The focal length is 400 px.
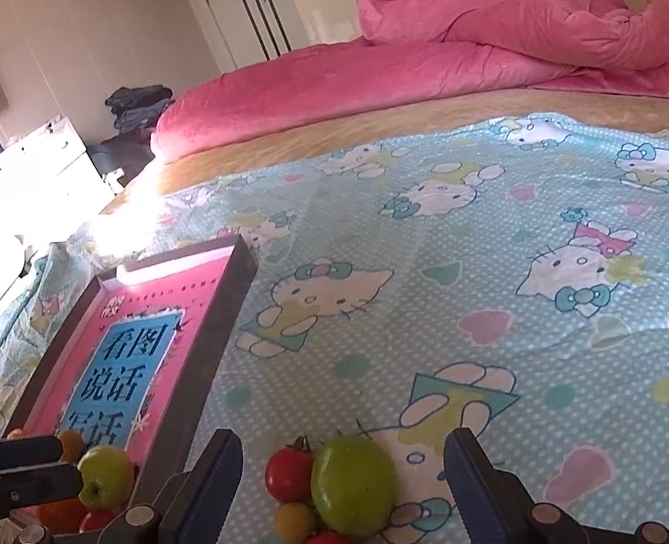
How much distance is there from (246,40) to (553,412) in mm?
3579

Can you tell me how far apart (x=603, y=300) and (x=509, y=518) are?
0.21 meters

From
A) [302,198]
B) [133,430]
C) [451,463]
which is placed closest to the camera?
[451,463]

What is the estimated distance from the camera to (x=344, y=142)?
0.56m

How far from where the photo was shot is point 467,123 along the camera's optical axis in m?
0.52

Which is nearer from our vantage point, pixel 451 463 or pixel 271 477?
pixel 451 463

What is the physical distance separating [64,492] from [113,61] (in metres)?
2.68

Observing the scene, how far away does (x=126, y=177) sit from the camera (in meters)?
1.60

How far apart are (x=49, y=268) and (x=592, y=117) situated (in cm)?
89.4

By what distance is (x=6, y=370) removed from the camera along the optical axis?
397 millimetres

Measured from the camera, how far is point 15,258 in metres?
1.07

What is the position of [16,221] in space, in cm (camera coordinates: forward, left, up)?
(112.7, 118.5, 24.4)

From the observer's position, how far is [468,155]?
0.44 metres

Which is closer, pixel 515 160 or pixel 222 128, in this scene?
pixel 515 160

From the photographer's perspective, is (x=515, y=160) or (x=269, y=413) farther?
(x=515, y=160)

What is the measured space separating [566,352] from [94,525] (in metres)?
0.31

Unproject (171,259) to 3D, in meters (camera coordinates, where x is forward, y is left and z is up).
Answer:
(0.399, 0.173, 0.018)

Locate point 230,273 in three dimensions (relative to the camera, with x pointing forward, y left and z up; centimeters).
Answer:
(33.4, 8.9, 0.0)

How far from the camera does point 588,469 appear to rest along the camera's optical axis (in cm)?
14.5

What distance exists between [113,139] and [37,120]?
1.497ft

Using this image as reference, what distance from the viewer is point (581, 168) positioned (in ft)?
1.16

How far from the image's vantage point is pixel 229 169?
0.65 metres

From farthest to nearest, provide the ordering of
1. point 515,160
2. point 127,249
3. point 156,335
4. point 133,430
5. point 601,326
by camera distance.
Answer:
point 127,249 → point 515,160 → point 156,335 → point 133,430 → point 601,326
